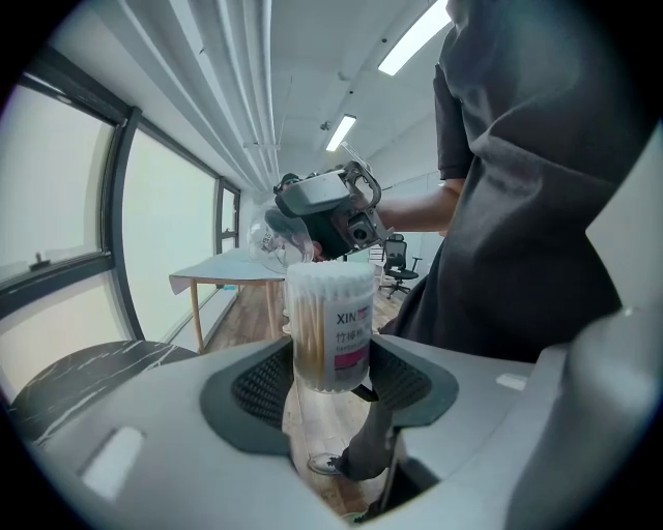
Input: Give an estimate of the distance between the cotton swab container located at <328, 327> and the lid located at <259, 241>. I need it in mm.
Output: Approximately 97 mm.
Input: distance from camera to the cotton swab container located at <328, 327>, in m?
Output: Approximately 0.074 m.
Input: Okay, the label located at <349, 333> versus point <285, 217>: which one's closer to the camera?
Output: The label located at <349, 333>.
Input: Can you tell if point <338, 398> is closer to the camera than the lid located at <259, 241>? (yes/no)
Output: No.
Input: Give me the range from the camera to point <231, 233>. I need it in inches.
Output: Approximately 101.9 in.
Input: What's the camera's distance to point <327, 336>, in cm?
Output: Approximately 7.4 cm.
